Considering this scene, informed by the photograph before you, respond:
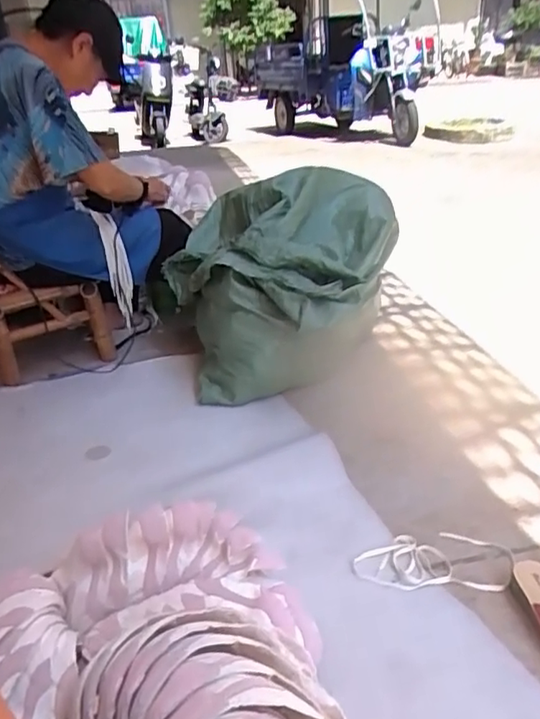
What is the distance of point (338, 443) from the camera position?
1.19 metres

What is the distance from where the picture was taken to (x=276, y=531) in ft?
3.19

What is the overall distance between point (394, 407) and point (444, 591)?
442mm

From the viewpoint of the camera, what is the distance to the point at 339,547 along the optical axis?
95.2 cm

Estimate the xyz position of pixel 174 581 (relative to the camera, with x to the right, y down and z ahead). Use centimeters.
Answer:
(-12.9, 29.8, 76.3)

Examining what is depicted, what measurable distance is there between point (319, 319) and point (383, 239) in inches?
11.43

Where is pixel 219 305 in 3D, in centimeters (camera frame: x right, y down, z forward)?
(-11.5, -12.3, 129.2)

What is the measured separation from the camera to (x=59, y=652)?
66.3 cm

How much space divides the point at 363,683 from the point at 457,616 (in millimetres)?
172

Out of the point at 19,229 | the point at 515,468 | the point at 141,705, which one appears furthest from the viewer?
the point at 19,229

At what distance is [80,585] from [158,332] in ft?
3.36

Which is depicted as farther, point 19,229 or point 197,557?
point 19,229

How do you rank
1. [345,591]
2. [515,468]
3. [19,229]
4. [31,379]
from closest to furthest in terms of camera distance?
[345,591] < [515,468] < [19,229] < [31,379]

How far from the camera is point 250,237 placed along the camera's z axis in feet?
4.35

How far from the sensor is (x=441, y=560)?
934 mm

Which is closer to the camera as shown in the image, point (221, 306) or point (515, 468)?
point (515, 468)

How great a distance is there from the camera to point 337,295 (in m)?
1.20

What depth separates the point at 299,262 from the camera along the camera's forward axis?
1242 millimetres

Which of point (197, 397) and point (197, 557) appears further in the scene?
point (197, 397)

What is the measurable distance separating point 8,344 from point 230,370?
1.823 ft

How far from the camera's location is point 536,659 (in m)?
0.77

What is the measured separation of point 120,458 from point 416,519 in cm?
59.8

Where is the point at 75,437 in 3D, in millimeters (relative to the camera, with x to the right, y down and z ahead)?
(-441, 176, 1288)
